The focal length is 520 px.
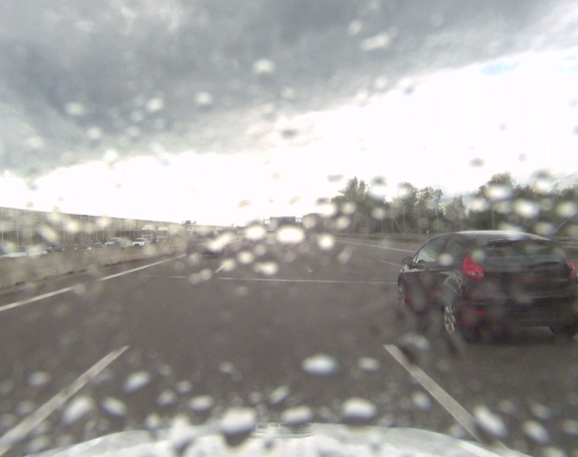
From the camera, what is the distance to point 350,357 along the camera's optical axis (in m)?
6.24

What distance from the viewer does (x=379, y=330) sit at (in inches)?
309

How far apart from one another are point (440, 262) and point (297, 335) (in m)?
2.42

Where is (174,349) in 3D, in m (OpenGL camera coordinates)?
(-1.51, -1.56, -6.72)

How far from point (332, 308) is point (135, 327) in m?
3.87

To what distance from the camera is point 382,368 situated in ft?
19.3

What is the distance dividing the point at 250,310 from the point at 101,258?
48.7 ft

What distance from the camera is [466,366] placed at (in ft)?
19.0

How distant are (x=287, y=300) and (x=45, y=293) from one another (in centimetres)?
682

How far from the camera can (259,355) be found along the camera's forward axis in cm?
629

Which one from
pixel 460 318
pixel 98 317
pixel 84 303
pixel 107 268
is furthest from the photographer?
pixel 107 268

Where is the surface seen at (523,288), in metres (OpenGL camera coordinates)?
(2.43, -0.62, -5.57)

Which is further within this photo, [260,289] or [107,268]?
[107,268]

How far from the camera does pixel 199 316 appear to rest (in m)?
9.40

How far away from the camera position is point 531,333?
5444 millimetres

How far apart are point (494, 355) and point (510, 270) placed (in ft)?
3.01

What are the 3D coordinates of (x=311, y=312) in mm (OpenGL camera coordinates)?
(374, -1507, -9472)

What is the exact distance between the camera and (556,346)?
21.6 ft

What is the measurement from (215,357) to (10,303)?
7.62 meters

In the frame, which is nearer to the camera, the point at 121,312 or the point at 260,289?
the point at 121,312

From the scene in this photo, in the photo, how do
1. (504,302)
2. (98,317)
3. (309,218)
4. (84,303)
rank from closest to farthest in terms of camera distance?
(504,302) < (98,317) < (84,303) < (309,218)

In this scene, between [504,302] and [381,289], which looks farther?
[381,289]

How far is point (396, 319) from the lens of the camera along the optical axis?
28.3ft
